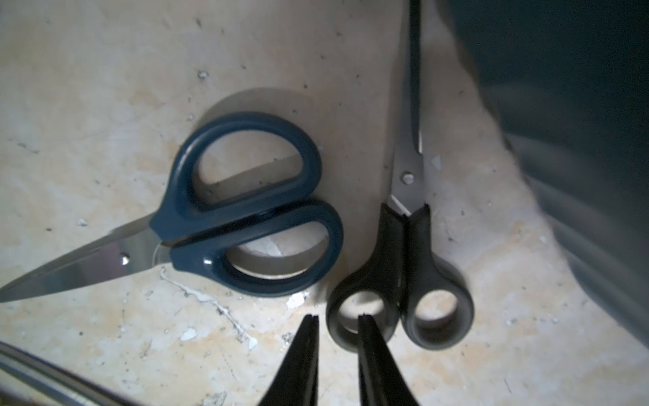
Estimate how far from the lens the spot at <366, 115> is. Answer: 8.1 centimetres
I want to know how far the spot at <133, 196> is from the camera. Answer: 9.2 centimetres
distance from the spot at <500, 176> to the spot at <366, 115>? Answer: 5.5 centimetres
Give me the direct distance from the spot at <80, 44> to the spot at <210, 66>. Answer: 4.3 centimetres
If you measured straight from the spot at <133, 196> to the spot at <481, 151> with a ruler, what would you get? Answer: 13.7 centimetres
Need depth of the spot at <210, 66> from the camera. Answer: 7.7 centimetres
